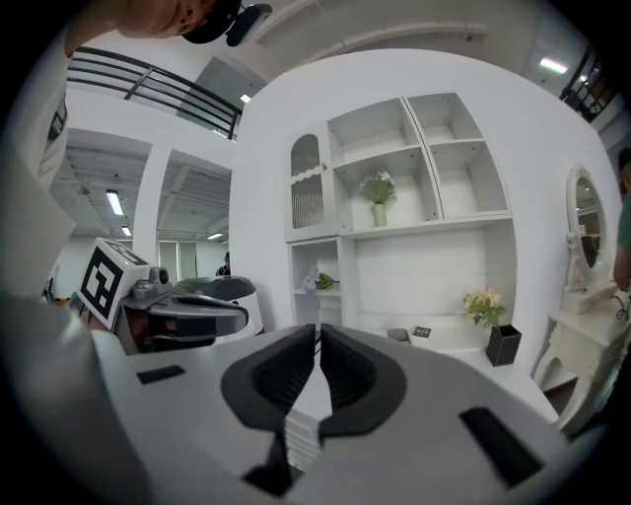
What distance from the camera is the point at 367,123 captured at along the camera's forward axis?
669mm

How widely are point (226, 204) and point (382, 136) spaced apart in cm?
340.9

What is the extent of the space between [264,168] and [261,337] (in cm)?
153.2

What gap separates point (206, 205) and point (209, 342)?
12.687 feet

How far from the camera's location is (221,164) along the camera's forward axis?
60.01 inches

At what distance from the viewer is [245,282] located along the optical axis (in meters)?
0.995

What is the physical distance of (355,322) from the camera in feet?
2.474

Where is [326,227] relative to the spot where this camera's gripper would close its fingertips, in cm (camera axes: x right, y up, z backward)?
(4.4, 16.0, -53.9)

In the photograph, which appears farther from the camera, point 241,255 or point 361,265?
point 241,255

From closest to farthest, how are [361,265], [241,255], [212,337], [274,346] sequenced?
1. [274,346]
2. [212,337]
3. [361,265]
4. [241,255]

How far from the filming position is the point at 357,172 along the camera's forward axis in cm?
67.2

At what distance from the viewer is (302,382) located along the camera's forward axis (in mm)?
82

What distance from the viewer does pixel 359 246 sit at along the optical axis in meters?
0.840

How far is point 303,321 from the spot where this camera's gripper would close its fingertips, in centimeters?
76.7

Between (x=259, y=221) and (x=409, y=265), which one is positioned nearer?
(x=409, y=265)

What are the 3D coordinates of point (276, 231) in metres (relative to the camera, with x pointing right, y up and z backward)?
(-0.335, 0.164, -1.162)

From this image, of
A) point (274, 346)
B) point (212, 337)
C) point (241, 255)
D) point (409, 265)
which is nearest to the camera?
point (274, 346)

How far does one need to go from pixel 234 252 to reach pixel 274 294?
29.25 inches

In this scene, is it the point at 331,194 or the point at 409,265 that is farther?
the point at 409,265

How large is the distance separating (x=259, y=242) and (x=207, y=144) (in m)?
1.491

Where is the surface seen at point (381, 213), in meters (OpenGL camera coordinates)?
(0.292, 0.178, -0.652)

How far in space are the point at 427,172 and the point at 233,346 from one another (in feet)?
2.355

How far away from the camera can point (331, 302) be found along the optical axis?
0.911 m

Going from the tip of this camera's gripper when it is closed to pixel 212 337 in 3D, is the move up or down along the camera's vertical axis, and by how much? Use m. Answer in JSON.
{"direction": "down", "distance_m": 0.037}

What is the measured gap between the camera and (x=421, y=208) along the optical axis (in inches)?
25.89

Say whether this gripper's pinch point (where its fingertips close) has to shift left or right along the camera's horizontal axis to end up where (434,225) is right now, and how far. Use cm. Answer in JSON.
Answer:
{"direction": "right", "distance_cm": 43.2}

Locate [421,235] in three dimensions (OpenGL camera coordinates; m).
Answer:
(0.531, 0.085, -0.676)
